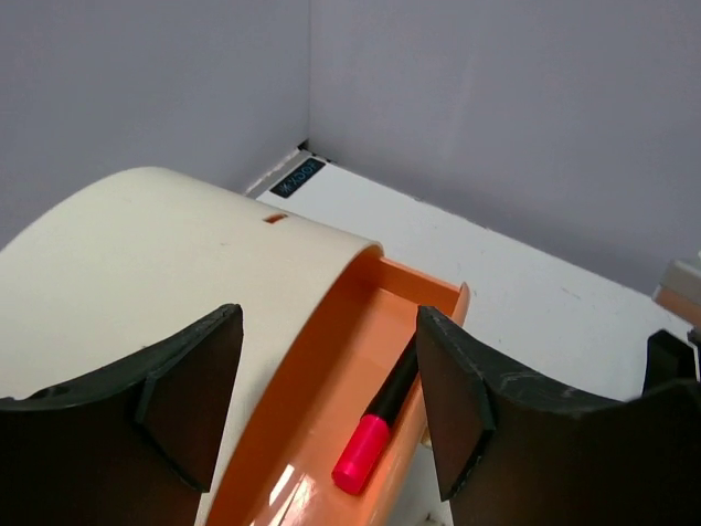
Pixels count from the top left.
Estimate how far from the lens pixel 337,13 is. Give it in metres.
about 0.604 metres
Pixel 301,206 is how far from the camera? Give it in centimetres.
about 63.5 centimetres
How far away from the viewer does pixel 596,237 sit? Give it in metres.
about 0.608 metres
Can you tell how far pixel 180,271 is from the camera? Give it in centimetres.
about 21.2 centimetres
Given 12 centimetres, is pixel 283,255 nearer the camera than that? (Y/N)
N
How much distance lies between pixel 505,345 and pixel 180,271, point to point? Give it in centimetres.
about 39.5 centimetres
